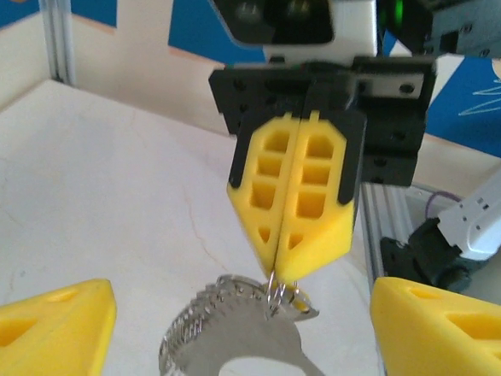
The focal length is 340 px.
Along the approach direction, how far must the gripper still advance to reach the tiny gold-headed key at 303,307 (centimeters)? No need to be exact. 3 cm.
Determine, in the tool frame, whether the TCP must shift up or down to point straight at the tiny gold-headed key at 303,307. Down.
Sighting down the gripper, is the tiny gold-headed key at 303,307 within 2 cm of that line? No.
